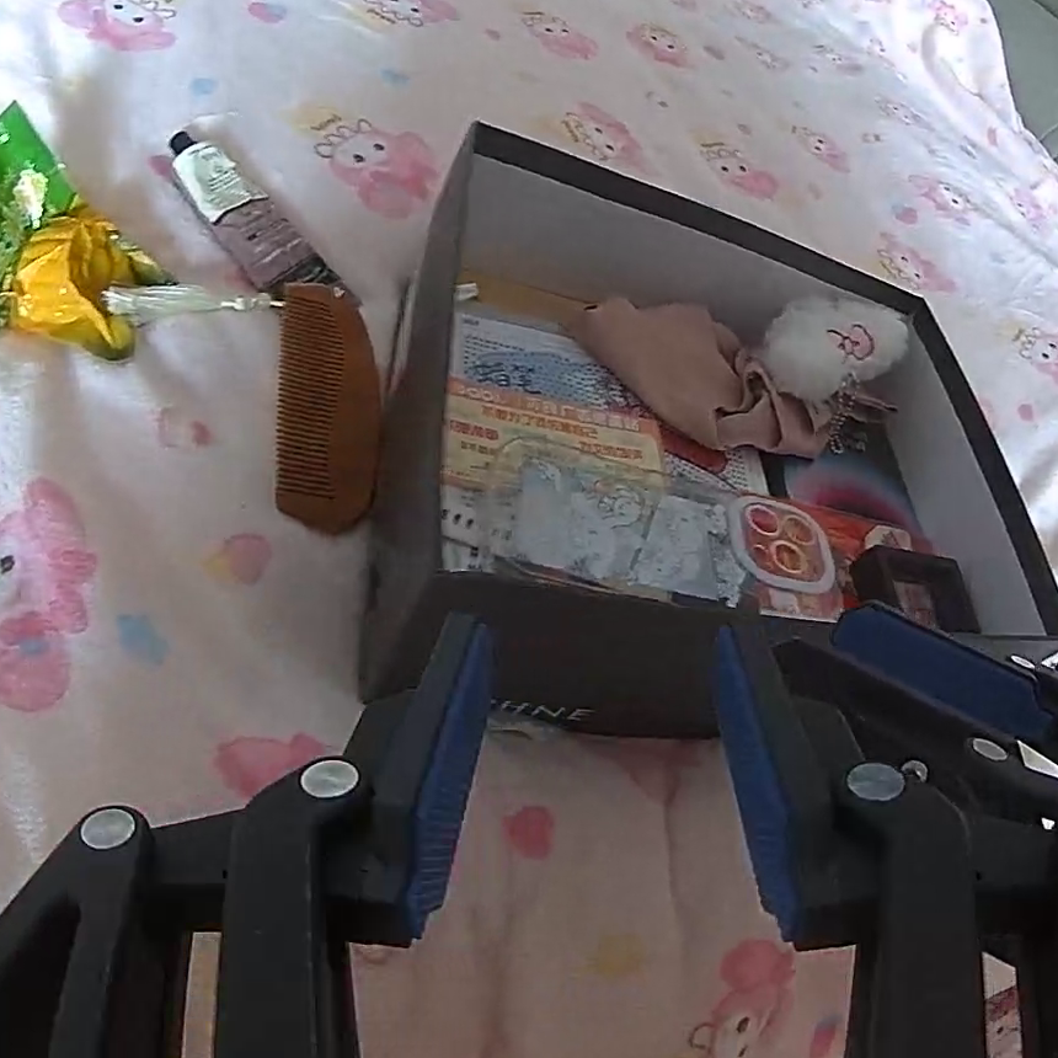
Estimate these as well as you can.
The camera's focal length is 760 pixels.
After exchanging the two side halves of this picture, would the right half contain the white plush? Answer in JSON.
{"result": "no"}
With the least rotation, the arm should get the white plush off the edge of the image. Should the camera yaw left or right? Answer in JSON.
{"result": "left"}
